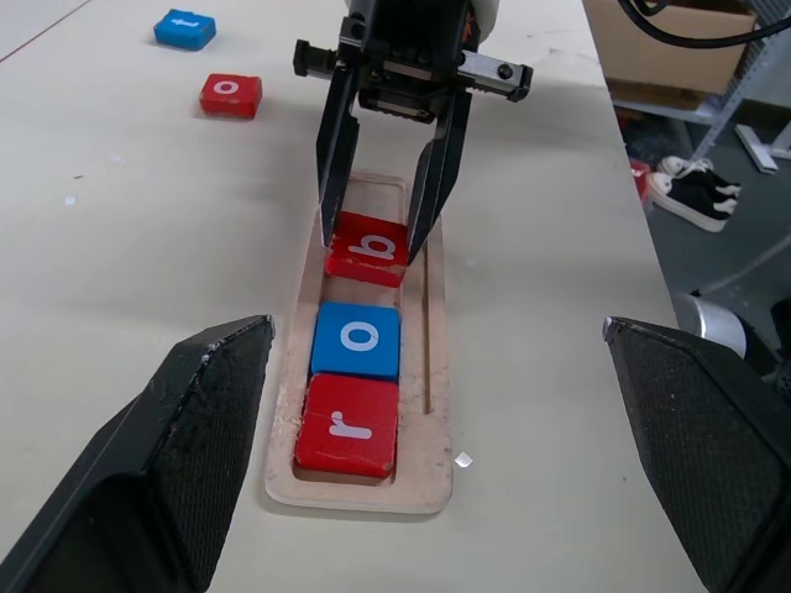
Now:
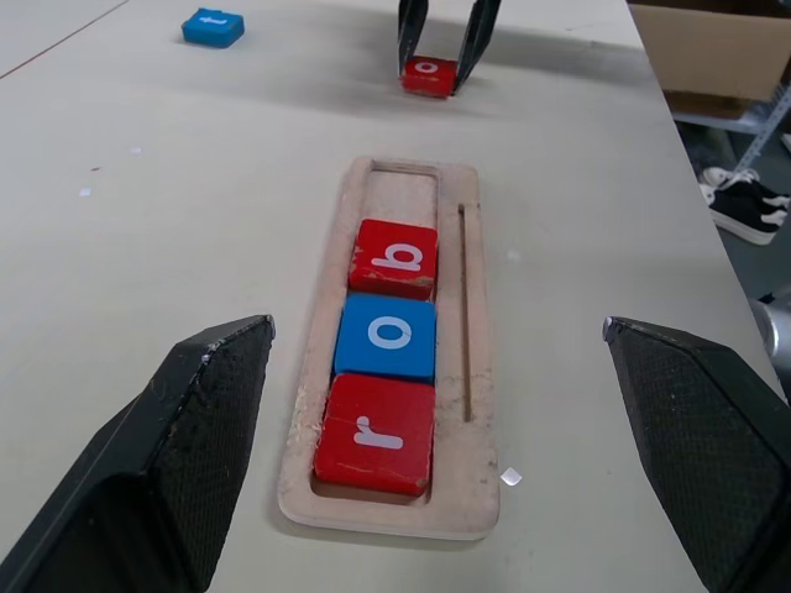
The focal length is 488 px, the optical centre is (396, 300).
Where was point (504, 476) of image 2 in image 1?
[458, 459]
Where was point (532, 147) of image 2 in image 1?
[490, 157]
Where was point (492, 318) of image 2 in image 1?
[450, 320]
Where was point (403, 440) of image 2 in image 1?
[371, 431]
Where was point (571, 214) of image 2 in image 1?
[524, 222]
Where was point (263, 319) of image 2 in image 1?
on the gripper
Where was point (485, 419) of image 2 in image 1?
[442, 411]
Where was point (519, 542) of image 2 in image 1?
[469, 514]
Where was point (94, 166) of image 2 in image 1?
[76, 174]
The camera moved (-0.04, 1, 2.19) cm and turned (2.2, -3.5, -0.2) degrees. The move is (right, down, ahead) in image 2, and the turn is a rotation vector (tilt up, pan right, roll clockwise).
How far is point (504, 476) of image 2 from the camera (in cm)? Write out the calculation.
In image 1: (458, 459)
Lens distortion: small
Without the rotation = (458, 459) rotated by (-2.2, 3.5, 0.2) degrees = (489, 482)
Disparity in x = 489 - 504 = -15 px
Pixels from centre = 489 - 396 = 93 px
Depth = (focal length · move right - pixels from centre · move ahead) / disparity = (488 · (-0.04) - 93 · 2.19) / (-15) = (-19.52 - 203.67) / (-15) = -223.19 / (-15) = 14.9 cm
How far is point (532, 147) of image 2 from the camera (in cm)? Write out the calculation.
In image 1: (490, 157)
Lens distortion: small
Without the rotation = (490, 157) rotated by (-2.2, 3.5, 0.2) degrees = (521, 176)
Disparity in y = 176 - 147 = 29 px
Pixels from centre = 176 - 300 = -124 px
Depth = (focal length · move down - pixels from centre · move ahead) / disparity = (488 · 1 - (-124) · 2.19) / 29 = (488 - (-271.56)) / 29 = 759.56 / 29 = 26.2 cm
